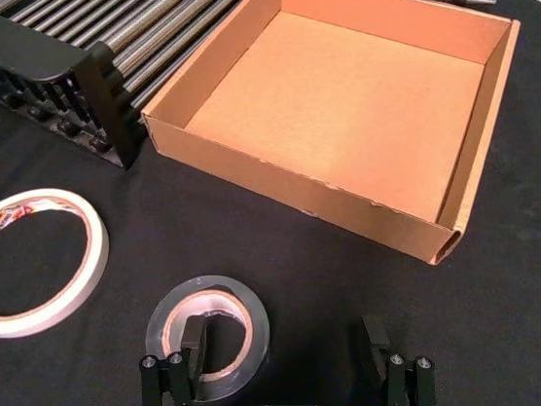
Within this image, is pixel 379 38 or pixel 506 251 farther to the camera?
pixel 379 38

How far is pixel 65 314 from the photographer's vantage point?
0.209 meters

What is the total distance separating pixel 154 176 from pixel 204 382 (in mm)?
142

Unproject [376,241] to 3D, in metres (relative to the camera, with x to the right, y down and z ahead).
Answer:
(0.064, 0.024, 0.230)

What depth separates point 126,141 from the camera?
0.253m

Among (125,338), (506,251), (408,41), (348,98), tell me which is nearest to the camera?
(125,338)

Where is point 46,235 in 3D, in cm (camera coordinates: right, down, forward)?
(-14.3, 2.0, 24.1)

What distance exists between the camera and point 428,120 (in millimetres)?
283

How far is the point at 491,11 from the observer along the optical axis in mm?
357

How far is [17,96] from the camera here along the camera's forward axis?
0.978 feet

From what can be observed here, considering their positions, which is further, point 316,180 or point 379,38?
point 379,38

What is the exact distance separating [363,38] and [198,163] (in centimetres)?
19.3

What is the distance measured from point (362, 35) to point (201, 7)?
14.6 centimetres

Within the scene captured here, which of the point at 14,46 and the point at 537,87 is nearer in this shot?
the point at 14,46

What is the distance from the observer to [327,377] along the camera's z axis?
19.0 cm

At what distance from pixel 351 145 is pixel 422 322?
127mm

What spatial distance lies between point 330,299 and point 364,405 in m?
0.055

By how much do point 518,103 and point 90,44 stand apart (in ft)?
1.164

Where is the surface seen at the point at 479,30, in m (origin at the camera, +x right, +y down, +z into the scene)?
(0.162, -0.134, 0.298)

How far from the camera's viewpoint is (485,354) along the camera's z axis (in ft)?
0.633

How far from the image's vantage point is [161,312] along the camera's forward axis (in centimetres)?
19.8

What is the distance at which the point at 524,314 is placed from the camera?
204 millimetres

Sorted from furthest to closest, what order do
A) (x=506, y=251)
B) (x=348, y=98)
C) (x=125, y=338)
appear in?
1. (x=348, y=98)
2. (x=506, y=251)
3. (x=125, y=338)
